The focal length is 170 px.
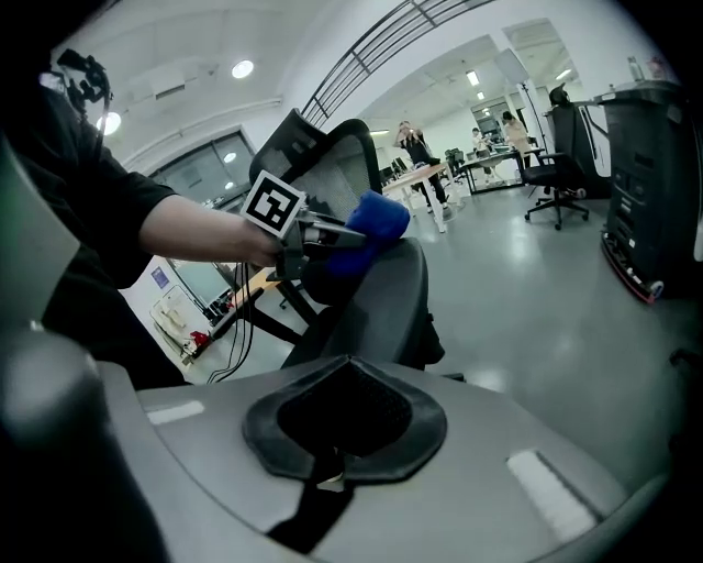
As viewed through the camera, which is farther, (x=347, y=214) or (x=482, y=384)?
(x=482, y=384)

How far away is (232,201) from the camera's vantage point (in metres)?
3.616

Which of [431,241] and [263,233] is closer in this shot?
[263,233]

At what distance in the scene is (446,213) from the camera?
7.645 feet

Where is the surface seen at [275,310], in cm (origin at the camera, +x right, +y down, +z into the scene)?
(-130.4, 59.0, 263.6)

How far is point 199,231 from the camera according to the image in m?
0.176

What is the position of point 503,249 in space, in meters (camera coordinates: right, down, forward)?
(1.305, -0.231, 1.125)

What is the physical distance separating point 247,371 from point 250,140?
17.858ft

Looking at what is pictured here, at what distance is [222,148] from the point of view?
3241mm

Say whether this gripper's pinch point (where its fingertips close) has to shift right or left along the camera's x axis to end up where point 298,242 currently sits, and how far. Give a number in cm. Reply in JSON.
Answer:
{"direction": "left", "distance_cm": 6.7}

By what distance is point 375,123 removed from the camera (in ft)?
11.319

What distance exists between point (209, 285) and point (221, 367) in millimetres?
2444

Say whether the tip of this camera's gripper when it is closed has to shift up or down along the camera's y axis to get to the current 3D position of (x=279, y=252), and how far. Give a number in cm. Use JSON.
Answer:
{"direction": "up", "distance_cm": 8.7}

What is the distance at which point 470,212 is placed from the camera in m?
1.951

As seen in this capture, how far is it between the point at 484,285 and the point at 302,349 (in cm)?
123.2

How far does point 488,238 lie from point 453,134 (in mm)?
5061

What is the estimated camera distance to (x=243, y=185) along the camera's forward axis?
147.03 inches

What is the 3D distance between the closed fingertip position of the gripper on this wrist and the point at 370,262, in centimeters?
19.8

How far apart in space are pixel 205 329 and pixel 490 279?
502.8 centimetres

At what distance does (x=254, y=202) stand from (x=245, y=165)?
17.957 feet

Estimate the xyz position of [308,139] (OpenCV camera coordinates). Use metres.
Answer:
(-0.121, -0.378, 0.374)

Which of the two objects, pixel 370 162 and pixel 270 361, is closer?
pixel 370 162

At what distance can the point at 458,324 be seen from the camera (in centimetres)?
90.8

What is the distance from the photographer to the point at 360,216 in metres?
0.252

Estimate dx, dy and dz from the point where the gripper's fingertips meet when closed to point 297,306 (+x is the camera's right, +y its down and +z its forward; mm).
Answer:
(-382, 162, 1026)

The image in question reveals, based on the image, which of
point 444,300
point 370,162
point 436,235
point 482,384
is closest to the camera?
point 370,162

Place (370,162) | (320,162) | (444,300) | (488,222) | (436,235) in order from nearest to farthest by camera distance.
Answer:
1. (370,162)
2. (320,162)
3. (444,300)
4. (488,222)
5. (436,235)
